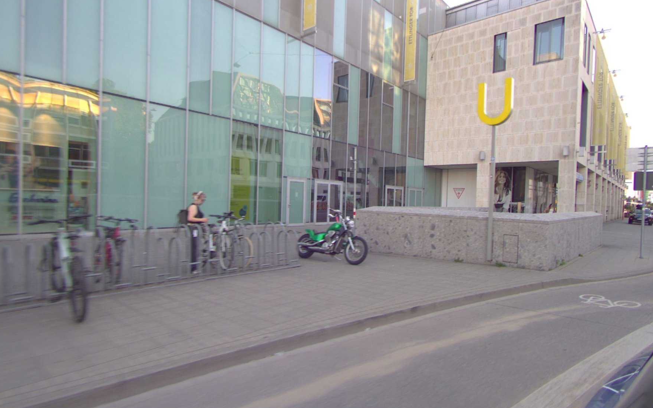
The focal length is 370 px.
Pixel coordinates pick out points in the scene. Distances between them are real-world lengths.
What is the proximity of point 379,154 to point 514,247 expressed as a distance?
77.1 feet

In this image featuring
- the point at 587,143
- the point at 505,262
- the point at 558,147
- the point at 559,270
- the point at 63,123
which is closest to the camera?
the point at 559,270

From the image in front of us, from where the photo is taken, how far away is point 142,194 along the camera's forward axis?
13.0 m

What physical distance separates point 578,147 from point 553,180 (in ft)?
38.6

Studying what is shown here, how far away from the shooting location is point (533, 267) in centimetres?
831

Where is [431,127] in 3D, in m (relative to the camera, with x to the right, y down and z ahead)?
(8.09, -5.63, 28.42)

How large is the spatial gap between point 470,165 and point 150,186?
2375 cm

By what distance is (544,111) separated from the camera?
922 inches

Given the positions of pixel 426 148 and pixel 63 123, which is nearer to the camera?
pixel 426 148

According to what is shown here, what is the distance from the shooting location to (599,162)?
29959 mm

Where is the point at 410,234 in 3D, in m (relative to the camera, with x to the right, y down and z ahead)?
(2.35, 0.82, 10.35)

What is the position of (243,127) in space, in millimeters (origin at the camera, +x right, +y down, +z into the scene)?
(-11141, -9922, 49234)

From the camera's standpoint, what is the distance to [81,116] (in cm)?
1195

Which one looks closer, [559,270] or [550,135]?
[559,270]

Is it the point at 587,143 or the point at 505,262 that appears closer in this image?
the point at 505,262

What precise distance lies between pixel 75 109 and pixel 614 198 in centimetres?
5408

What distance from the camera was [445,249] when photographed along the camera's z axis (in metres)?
9.69

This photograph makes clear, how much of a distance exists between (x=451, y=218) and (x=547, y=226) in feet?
7.11

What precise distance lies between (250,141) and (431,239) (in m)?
43.4

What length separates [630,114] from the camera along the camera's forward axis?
4818 cm

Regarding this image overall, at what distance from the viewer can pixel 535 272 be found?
769cm

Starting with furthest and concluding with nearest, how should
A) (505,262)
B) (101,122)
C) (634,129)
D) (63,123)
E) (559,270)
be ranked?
(634,129) > (63,123) > (101,122) > (505,262) > (559,270)

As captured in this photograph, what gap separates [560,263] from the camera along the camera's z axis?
342 inches
